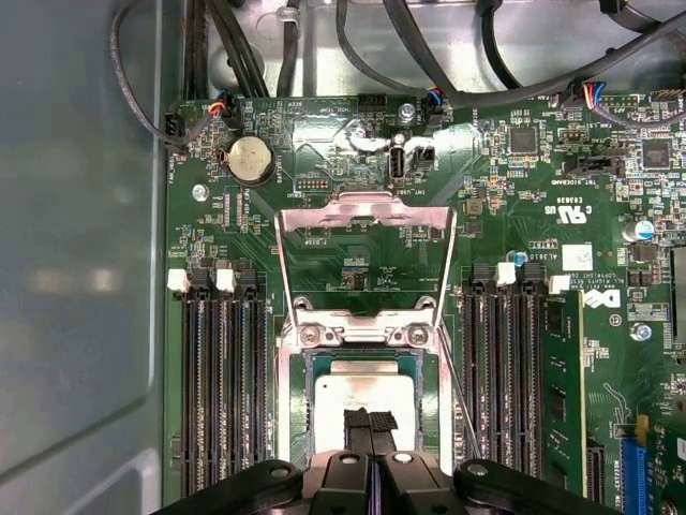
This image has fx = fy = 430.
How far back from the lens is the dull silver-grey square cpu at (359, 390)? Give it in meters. 0.178
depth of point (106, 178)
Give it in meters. 0.154
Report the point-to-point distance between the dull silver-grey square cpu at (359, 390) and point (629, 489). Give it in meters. 0.122
